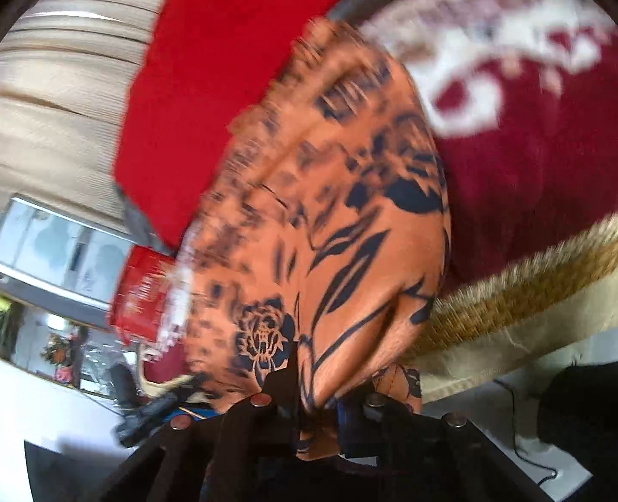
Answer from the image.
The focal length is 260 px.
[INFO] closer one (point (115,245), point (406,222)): Point (406,222).
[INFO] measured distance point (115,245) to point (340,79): 162 cm.
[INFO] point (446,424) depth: 6 cm.
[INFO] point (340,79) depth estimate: 18 cm.
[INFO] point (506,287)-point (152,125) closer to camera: Point (506,287).
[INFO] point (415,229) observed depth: 9 cm.
